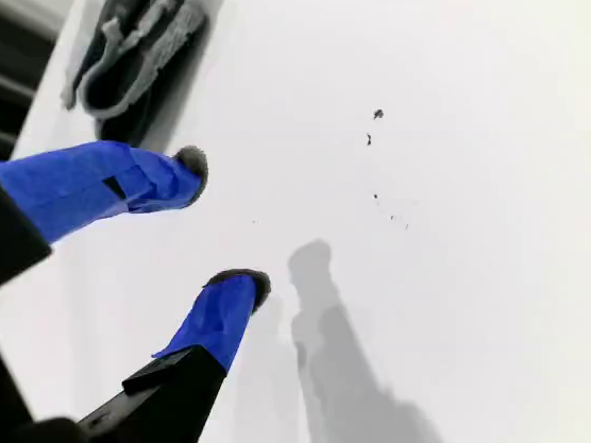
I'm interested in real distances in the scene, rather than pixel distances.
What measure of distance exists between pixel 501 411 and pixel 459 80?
8.2 cm

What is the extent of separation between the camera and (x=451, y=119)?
12.8 centimetres

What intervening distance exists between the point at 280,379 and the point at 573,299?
0.09m

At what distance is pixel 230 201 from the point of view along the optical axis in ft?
0.64

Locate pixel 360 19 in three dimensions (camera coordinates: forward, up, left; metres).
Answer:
(0.162, 0.067, -0.022)

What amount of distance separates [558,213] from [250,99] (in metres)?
0.13

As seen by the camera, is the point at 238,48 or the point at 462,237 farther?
the point at 238,48

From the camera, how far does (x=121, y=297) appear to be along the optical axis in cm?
25.3

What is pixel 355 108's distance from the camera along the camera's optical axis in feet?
0.51

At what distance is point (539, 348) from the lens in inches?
3.99

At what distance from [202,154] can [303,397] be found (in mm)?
121

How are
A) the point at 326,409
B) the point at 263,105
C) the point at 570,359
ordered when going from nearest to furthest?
the point at 570,359 → the point at 326,409 → the point at 263,105

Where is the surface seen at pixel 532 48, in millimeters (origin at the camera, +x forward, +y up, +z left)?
(117, 41, -56)

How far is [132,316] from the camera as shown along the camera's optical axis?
239 millimetres

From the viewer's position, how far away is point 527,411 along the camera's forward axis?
0.10 metres

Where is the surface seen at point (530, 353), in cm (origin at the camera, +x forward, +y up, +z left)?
(10.2, -2.8, -5.0)

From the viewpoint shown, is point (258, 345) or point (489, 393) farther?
point (258, 345)

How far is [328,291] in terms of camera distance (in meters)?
0.14

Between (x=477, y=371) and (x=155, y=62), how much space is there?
199mm

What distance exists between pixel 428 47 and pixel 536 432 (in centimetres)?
10.2

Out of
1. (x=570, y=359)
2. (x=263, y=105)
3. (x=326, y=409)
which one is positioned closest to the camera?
(x=570, y=359)

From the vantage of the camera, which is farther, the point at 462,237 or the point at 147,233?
the point at 147,233

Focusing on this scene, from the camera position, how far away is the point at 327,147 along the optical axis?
159mm
